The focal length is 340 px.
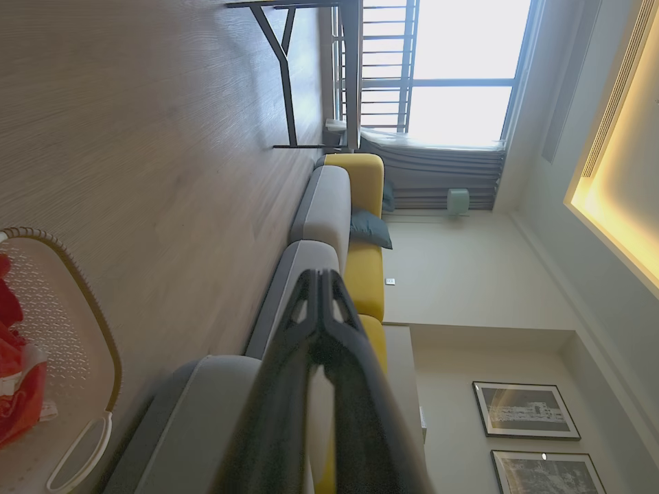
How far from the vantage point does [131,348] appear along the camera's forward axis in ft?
2.402

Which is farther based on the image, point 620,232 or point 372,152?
point 372,152

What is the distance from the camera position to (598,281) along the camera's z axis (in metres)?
2.592

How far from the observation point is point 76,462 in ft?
1.326

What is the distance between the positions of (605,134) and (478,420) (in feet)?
7.654

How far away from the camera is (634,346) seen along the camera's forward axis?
2221 mm

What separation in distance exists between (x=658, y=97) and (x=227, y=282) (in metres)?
2.794

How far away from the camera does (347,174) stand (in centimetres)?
287.3

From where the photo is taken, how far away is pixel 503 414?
7.961 feet

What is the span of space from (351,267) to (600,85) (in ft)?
8.233

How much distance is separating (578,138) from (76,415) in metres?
3.712

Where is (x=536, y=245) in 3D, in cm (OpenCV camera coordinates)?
(211.2, -1.9, 340.9)

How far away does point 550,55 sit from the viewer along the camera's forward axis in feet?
9.822

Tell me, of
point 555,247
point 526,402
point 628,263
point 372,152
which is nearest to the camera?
point 628,263

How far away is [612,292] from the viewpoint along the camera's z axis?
2439 mm

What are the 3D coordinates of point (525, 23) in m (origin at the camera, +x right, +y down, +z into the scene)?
(1.894, -2.165, 3.105)

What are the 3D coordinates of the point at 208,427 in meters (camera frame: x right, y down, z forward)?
(-0.239, 0.354, 0.664)

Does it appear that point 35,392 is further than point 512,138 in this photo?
No

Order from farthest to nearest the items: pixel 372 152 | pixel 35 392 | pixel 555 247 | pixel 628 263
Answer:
1. pixel 372 152
2. pixel 555 247
3. pixel 628 263
4. pixel 35 392

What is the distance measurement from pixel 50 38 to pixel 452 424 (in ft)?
9.182

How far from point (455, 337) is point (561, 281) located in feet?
3.775

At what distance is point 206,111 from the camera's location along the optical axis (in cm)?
104.8
